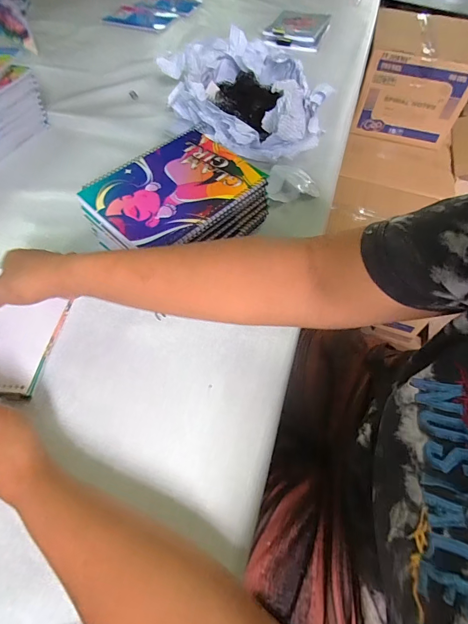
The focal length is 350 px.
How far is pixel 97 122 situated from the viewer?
635 millimetres

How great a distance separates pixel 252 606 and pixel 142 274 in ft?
0.80

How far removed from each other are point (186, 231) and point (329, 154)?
0.38 metres

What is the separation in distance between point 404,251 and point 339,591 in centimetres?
36.2

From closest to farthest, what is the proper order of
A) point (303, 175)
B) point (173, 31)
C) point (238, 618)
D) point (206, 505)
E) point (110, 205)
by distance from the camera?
point (238, 618) → point (206, 505) → point (110, 205) → point (303, 175) → point (173, 31)

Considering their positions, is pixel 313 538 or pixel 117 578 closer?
pixel 117 578

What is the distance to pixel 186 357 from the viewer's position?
410 millimetres

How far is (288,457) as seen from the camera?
1.841 ft

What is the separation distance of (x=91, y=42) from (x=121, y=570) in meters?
1.20

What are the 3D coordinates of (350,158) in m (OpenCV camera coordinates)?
(0.419, -0.560, 1.169)

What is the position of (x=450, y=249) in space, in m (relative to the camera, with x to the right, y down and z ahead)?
(0.130, -0.039, 0.204)

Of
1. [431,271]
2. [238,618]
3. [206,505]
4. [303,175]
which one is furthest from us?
[303,175]

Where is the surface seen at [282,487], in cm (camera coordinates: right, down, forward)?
(6.2, 21.4, 49.1)

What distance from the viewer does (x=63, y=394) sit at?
0.38 meters

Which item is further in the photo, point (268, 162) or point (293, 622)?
point (268, 162)

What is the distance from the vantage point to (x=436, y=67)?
93.2 cm

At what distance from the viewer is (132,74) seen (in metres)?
0.77

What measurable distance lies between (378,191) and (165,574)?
1.12 metres

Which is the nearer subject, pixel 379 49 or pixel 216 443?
pixel 216 443

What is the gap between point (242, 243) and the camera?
11.05 inches

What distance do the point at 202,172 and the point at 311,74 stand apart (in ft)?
2.58

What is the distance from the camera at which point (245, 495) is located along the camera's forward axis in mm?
345

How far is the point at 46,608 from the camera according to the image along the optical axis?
307 mm
